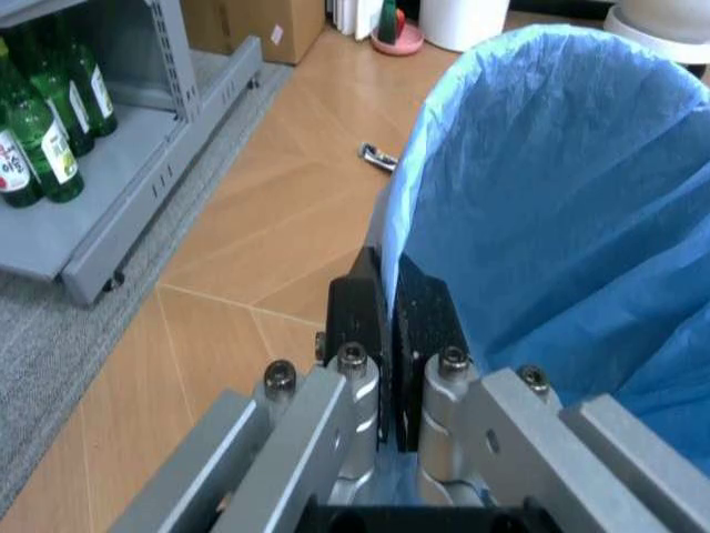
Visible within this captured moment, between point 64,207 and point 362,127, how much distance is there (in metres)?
0.71

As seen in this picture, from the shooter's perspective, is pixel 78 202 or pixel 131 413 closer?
pixel 131 413

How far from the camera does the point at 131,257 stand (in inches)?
27.84

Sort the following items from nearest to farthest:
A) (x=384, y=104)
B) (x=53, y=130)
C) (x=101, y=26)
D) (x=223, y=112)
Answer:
1. (x=53, y=130)
2. (x=101, y=26)
3. (x=223, y=112)
4. (x=384, y=104)

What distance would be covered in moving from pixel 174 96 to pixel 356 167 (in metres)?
0.43

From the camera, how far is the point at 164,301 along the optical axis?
25.73 inches

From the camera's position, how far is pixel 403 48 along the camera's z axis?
51.58 inches

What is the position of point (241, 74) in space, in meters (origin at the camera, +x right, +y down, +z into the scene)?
(-0.324, -0.427, 1.034)

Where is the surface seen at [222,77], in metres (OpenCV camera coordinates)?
(-0.351, -0.391, 0.957)

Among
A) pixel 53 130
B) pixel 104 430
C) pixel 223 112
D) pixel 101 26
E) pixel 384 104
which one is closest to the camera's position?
pixel 104 430

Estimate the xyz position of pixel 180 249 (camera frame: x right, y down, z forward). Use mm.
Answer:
(-354, -33, 730)

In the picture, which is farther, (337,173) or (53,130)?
(337,173)

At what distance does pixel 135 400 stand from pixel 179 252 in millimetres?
252

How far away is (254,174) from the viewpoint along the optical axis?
880mm

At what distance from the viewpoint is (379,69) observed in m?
1.25

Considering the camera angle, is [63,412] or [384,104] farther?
[384,104]

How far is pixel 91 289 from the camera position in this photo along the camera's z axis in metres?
0.61

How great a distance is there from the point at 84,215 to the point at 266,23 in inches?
30.88

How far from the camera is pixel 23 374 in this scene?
0.56m

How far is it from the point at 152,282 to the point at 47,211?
7.71 inches

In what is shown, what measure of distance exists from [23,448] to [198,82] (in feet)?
2.84

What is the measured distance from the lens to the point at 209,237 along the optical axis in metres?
0.75

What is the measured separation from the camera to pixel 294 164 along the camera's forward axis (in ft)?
2.98
